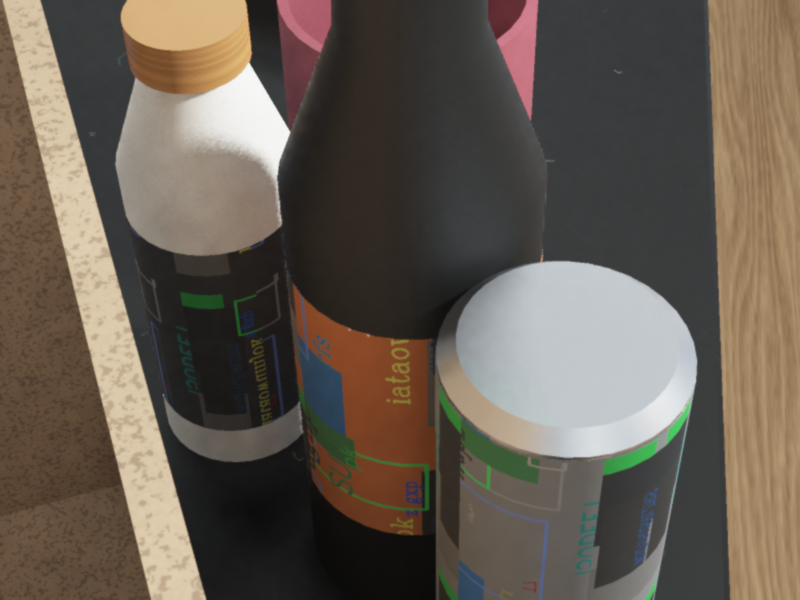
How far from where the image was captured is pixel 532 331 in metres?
0.309

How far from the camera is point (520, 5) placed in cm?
45.4

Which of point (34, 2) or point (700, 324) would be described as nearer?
point (34, 2)

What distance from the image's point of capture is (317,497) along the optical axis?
403mm

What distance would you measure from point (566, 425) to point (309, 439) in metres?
0.110

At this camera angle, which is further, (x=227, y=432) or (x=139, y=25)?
(x=227, y=432)

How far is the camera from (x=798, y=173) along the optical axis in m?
1.850

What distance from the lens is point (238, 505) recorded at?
0.444 metres

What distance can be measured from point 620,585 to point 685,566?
0.102 meters

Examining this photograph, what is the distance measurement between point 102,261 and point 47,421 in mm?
225

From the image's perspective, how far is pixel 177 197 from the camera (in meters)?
0.379

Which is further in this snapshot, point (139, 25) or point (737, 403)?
point (737, 403)

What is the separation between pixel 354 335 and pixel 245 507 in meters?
0.124

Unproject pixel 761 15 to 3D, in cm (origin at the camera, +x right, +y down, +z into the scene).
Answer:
(49.2, -38.7, 206.8)

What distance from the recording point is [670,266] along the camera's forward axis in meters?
0.507

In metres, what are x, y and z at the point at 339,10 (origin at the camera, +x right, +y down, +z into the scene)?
(-0.012, -0.057, 0.297)

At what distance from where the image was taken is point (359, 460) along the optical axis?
0.370m
